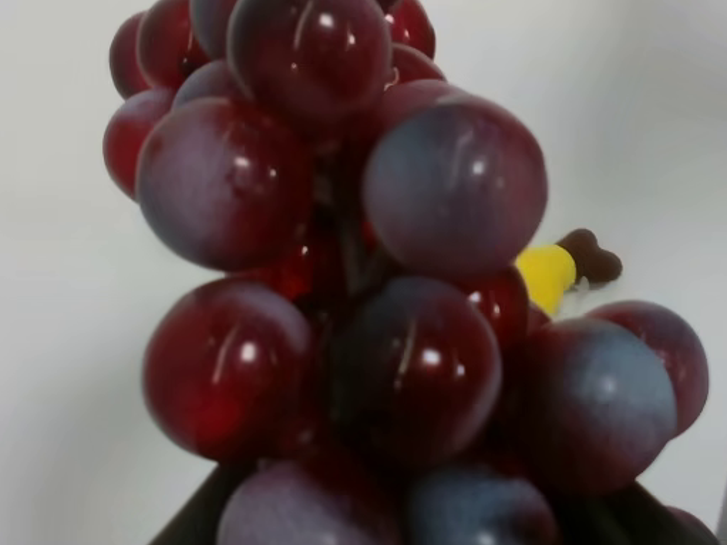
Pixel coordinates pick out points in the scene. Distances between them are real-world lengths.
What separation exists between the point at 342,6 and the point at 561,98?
0.301 m

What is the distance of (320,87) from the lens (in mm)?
95

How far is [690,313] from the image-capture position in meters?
0.377

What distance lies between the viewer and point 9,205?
36.8 centimetres

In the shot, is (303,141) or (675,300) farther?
(675,300)

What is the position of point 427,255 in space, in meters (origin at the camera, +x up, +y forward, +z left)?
(0.002, 0.092, -0.007)

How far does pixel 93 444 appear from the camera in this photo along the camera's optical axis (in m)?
0.365

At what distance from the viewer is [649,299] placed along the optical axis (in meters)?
0.377

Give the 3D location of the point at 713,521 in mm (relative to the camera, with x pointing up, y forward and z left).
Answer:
(-109, 375, -152)

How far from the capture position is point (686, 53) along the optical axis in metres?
0.381

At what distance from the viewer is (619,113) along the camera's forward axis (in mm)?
379

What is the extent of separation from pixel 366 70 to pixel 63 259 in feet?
0.981

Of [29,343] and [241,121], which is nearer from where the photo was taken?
[241,121]

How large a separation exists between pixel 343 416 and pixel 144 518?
300mm

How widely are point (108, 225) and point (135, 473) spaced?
0.342ft

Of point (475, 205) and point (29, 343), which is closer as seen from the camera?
point (475, 205)

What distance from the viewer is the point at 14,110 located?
0.370m

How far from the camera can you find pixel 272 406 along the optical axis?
0.302ft

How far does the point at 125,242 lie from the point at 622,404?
30.9 cm

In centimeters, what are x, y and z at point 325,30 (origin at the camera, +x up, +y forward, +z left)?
(2.6, 9.3, 0.4)

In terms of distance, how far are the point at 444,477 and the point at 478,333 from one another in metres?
0.016
